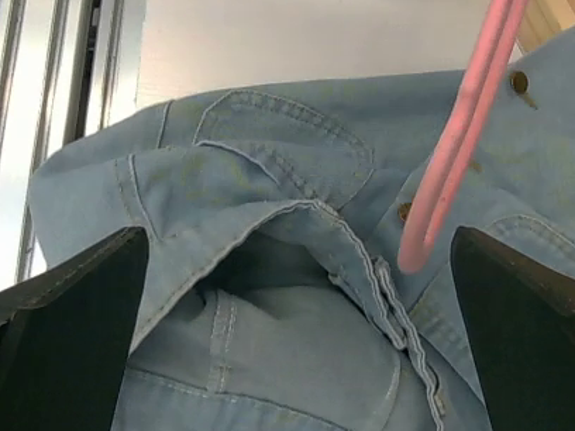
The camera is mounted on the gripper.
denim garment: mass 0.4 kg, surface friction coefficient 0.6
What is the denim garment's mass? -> 0.4 kg
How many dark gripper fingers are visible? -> There are two dark gripper fingers.
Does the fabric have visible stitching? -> Yes, the fabric has visible stitching.
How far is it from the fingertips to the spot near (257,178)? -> About 7.1 in
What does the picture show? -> A blue denim garment lies bunched up on a light surface beside metal rails, with a pink looped object above it and two dark gripper fingers at the sides.
